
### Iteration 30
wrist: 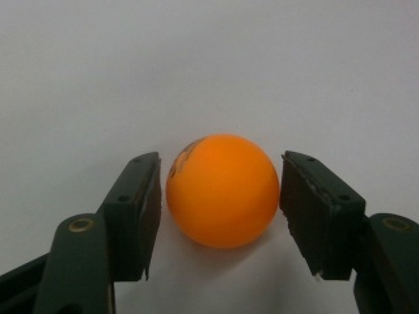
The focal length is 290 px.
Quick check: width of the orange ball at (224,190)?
33 millimeters

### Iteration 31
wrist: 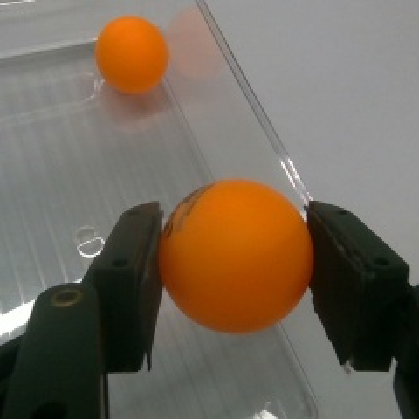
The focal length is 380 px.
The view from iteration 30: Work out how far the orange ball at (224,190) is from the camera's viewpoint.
76 millimeters
